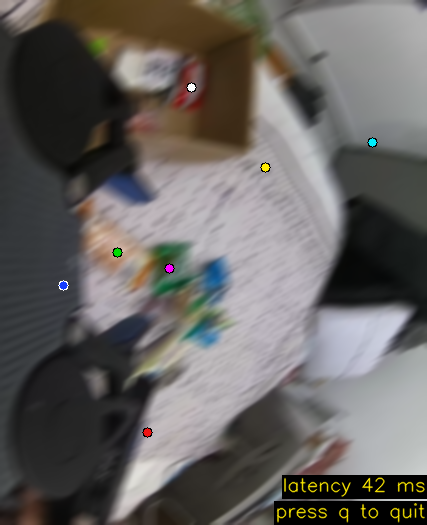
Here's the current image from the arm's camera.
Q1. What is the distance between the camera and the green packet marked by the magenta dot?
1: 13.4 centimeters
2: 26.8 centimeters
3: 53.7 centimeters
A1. 2

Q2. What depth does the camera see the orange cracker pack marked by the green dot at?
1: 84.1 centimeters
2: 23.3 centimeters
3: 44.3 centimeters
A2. 2

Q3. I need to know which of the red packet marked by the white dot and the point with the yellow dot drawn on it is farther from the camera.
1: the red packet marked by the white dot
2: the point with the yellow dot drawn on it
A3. 2

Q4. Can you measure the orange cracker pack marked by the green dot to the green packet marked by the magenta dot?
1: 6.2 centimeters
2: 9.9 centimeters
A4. 1

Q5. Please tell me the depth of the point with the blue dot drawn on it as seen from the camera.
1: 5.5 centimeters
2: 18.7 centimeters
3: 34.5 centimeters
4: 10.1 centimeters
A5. 1

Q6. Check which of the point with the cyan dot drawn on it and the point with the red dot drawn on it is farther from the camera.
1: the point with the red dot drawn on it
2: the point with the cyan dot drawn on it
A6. 2

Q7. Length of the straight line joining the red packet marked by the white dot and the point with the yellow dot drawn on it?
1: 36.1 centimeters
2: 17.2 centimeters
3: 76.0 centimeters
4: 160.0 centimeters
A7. 2

